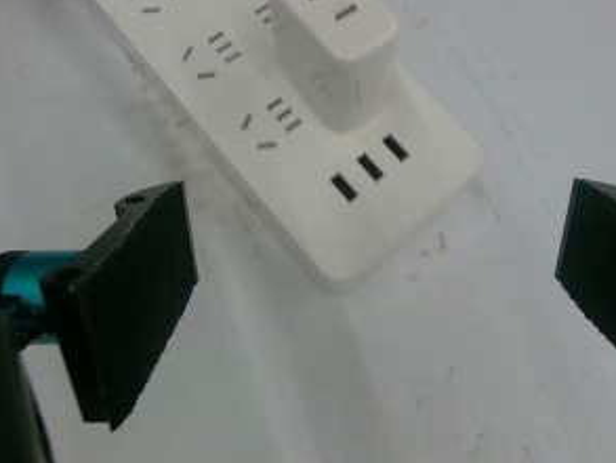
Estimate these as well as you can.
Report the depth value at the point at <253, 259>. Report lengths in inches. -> Roughly 8.1 in from the viewpoint.
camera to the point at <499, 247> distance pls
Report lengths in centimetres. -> Close to 20.7 cm.
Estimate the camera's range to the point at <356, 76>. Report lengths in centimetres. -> 15.6 cm.
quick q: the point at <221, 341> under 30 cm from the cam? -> yes
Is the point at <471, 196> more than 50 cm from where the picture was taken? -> no
